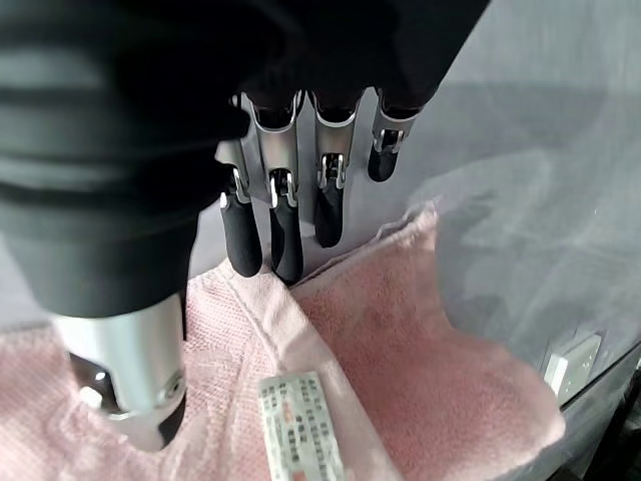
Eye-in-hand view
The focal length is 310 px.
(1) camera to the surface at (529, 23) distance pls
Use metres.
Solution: About 0.188 metres.
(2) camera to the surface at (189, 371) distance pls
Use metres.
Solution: About 0.160 metres.
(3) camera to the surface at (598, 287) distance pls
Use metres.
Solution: About 0.348 metres.
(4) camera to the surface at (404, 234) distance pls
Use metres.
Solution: About 0.203 metres.
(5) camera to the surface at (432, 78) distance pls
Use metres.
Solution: About 0.082 metres.
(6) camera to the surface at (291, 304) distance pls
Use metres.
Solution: About 0.165 metres.
